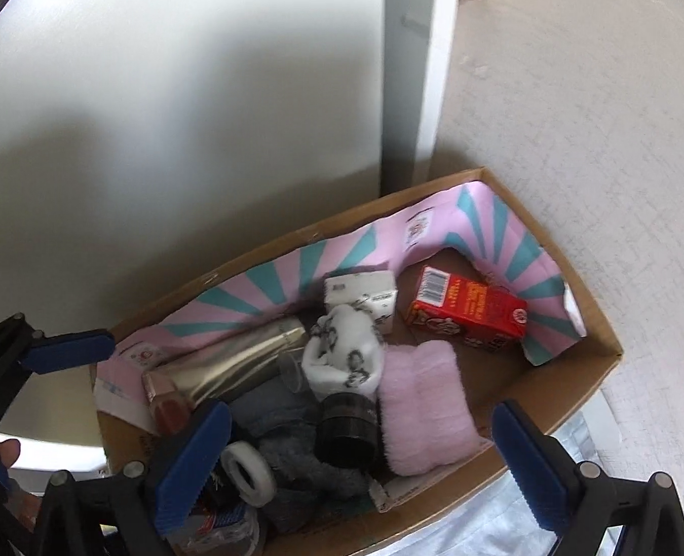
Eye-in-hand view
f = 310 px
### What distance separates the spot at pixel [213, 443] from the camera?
8.4 centimeters

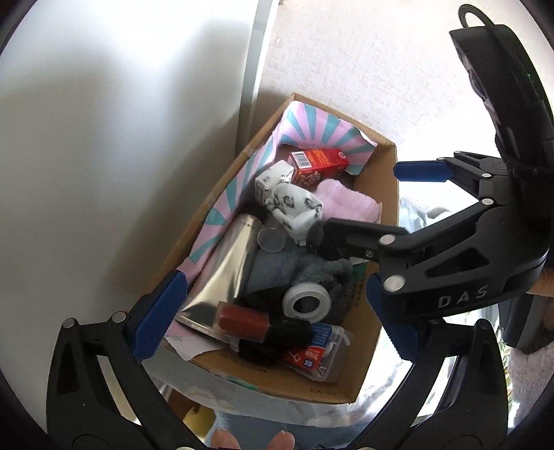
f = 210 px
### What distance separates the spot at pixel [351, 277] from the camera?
23.2 centimeters

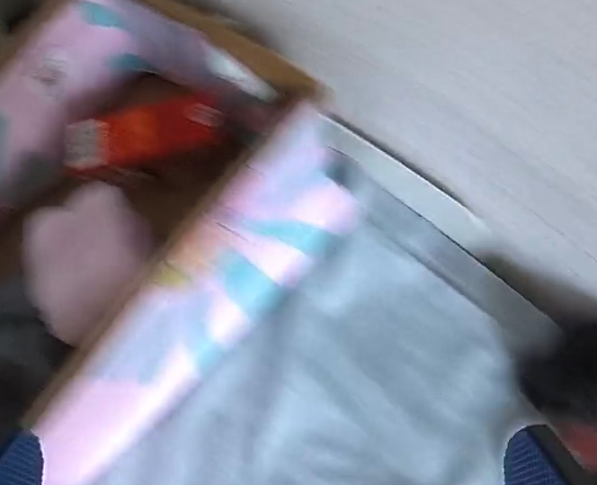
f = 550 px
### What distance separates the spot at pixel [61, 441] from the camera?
22.7 centimeters

